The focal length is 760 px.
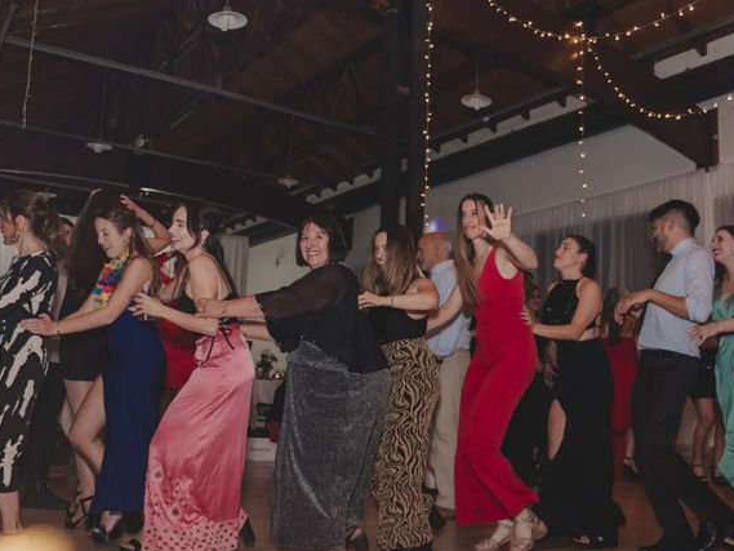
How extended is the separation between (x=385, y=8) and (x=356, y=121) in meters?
4.86

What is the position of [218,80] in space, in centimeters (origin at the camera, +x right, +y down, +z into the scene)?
(-163, -214, 838)

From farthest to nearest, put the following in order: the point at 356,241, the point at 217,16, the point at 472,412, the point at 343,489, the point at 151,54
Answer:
the point at 356,241 → the point at 151,54 → the point at 217,16 → the point at 472,412 → the point at 343,489

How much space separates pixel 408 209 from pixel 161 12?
19.0 feet

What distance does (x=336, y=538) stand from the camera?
262 cm

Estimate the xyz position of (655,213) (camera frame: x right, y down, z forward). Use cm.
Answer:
(132, -28, 346)

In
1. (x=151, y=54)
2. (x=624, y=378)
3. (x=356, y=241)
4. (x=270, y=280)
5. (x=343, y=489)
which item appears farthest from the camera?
(x=270, y=280)

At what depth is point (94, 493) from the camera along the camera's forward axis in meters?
3.20

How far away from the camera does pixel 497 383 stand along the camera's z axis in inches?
122

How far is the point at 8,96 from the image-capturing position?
10.5 meters

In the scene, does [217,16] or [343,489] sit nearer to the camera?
[343,489]

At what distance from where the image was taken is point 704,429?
524 cm

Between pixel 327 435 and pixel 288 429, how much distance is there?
0.14m

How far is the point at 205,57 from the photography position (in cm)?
917

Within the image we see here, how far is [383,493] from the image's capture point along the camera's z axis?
119 inches

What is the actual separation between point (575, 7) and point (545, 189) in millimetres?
2833

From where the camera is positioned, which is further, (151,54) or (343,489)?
(151,54)

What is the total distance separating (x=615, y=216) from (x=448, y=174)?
2.94m

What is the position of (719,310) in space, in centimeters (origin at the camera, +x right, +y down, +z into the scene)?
(164, 16, 352)

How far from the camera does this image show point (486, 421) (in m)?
3.07

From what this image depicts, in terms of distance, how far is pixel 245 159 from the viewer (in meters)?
12.7

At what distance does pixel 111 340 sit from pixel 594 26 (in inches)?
227
